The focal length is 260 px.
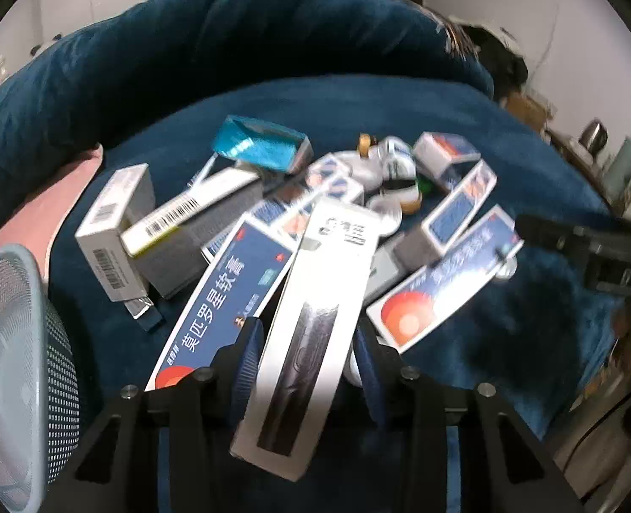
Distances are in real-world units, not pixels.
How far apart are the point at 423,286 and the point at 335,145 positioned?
0.776ft

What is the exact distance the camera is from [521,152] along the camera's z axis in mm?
355

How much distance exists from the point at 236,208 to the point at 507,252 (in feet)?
0.630

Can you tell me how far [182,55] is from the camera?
319mm

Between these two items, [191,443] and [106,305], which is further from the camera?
[106,305]

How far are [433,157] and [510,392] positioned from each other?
0.207m

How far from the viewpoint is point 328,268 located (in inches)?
4.93

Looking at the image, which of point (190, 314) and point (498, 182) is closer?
point (190, 314)

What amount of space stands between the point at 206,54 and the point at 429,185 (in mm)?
455

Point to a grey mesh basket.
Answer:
[14, 357]

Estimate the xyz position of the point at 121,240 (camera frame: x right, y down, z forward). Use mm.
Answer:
(-118, -10, 128)

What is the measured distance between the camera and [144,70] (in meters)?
0.293

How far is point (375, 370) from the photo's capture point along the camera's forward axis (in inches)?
3.33

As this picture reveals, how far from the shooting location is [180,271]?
165 mm

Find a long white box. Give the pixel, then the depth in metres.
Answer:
[311, 316], 0.118 metres

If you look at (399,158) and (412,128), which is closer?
(399,158)

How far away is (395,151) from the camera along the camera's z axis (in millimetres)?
224

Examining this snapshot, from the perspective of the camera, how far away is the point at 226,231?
17.0cm

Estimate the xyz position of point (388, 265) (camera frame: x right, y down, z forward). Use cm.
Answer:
(5.1, 0.6, 17.8)
